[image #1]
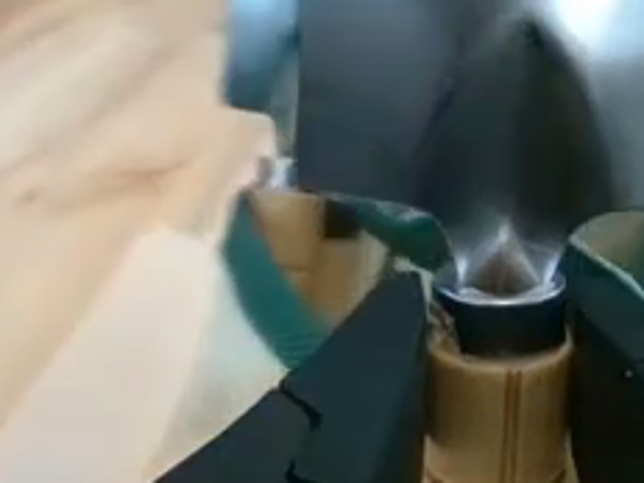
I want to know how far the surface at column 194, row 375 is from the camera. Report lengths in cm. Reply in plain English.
Estimated at 32.2 cm.
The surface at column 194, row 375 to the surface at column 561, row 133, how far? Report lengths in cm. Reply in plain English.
Close to 24.4 cm.
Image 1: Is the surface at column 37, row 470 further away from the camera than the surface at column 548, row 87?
yes
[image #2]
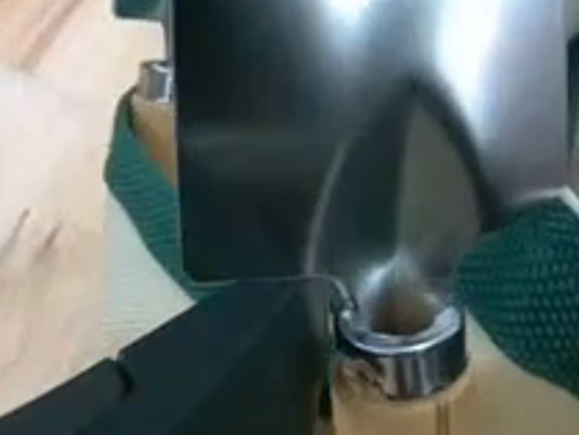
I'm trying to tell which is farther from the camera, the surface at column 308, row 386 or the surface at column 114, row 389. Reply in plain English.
The surface at column 308, row 386, by depth.
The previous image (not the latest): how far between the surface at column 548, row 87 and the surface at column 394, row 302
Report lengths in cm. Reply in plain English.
Straight line: 2.8 cm.
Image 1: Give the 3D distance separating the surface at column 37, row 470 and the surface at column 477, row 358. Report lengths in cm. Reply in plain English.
Straight line: 21.0 cm.
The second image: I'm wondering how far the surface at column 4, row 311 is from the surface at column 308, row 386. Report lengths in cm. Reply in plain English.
Close to 20.0 cm.
